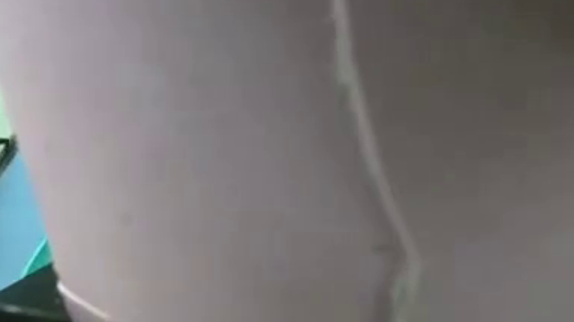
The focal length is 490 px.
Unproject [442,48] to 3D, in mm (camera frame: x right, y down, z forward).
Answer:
(15, -11, 49)

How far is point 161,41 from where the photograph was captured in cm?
4.8

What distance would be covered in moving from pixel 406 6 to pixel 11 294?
0.187 ft

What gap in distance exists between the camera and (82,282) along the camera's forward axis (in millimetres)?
60

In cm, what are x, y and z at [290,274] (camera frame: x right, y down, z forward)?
(0.0, 1.3, 5.6)

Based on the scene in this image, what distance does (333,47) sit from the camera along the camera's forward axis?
0.048m

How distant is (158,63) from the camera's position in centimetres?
4.9

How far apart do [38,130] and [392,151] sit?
0.042 m

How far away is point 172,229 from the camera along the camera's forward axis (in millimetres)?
55

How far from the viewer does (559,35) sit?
0.156 feet

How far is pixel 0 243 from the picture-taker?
0.346 meters

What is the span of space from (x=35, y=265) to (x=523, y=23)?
0.318 metres

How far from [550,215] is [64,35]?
5.5 centimetres

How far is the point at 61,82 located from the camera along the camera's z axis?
0.172 ft

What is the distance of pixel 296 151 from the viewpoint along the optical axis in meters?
0.052

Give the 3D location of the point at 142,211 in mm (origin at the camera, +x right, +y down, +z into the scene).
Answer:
(-17, 6, 55)
